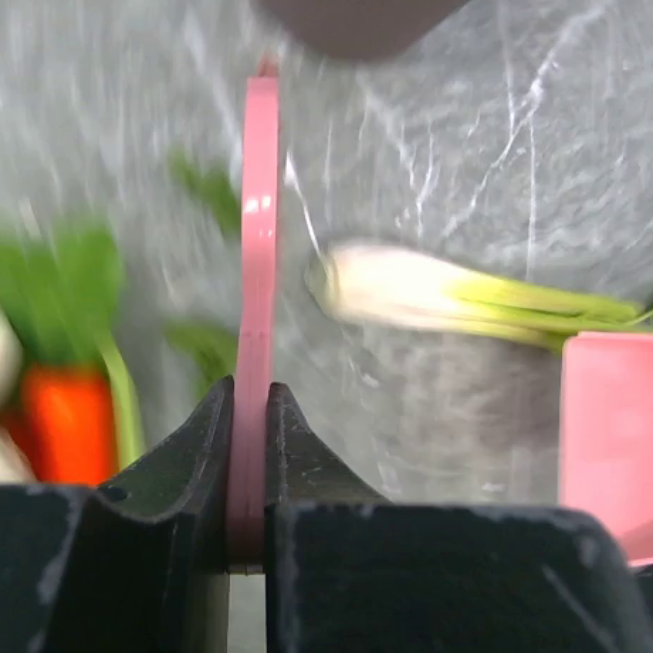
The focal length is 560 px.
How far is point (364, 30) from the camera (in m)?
0.35
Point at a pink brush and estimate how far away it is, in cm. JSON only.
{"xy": [257, 371], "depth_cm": 14.5}
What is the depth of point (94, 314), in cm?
25.0
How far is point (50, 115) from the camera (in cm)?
34.9
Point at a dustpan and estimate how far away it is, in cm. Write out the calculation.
Pixel: (648, 430)
Edges: (647, 335), (647, 564)
Size in the image = 564 - 335 = 229 px
Real size ~ 14.4 cm
Depth = focal length * real size / size in the image = 560 * 14.4 / 229 = 35.2 cm
